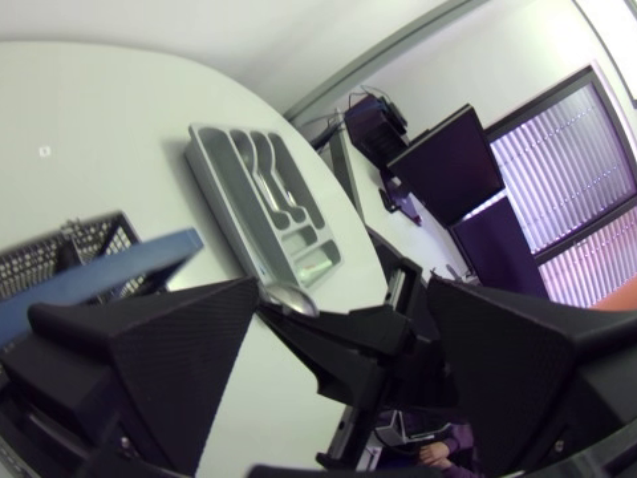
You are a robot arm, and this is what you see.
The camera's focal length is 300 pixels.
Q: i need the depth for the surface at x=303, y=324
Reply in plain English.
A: Roughly 0.170 m.
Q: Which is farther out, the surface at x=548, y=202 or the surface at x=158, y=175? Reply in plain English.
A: Farther: the surface at x=548, y=202
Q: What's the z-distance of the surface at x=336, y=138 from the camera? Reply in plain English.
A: Roughly 1.376 m.
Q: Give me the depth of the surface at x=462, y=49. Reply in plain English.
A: Depth: 1.583 m.
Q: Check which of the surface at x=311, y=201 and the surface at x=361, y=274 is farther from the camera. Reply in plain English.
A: My answer is the surface at x=361, y=274.
